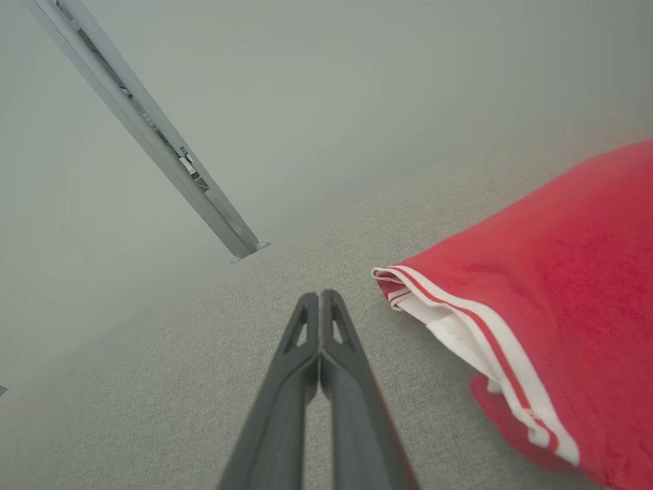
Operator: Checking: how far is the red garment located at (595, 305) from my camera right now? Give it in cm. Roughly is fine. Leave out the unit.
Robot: 14
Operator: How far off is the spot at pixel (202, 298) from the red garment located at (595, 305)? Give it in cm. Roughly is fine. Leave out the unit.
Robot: 41
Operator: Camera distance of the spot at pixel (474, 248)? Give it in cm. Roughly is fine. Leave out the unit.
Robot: 21
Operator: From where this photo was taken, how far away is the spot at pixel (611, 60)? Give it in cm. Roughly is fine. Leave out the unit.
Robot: 63
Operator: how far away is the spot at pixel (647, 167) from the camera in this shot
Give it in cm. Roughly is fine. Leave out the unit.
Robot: 18
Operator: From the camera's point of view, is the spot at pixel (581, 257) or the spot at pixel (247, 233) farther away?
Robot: spot at pixel (247, 233)
